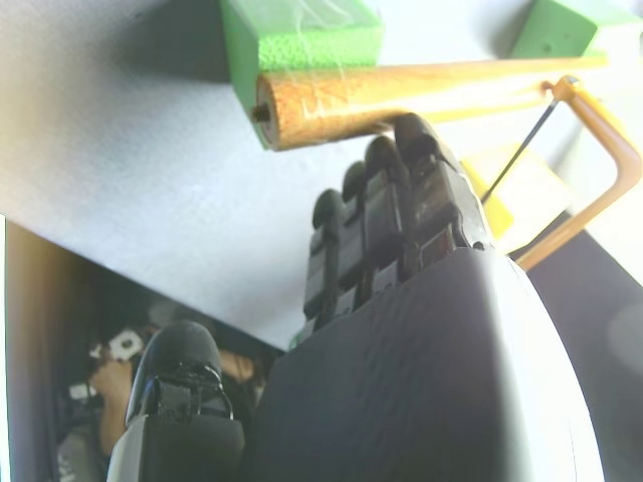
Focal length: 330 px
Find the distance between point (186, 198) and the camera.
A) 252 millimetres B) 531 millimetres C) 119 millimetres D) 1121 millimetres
A) 252 millimetres

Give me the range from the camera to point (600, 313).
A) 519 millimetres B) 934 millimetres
A) 519 millimetres

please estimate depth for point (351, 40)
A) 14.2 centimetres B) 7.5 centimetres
A) 14.2 centimetres

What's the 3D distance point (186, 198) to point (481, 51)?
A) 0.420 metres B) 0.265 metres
B) 0.265 metres

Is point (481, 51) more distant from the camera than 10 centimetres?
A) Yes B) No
A) Yes

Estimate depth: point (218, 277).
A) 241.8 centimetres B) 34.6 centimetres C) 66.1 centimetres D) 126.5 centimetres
B) 34.6 centimetres

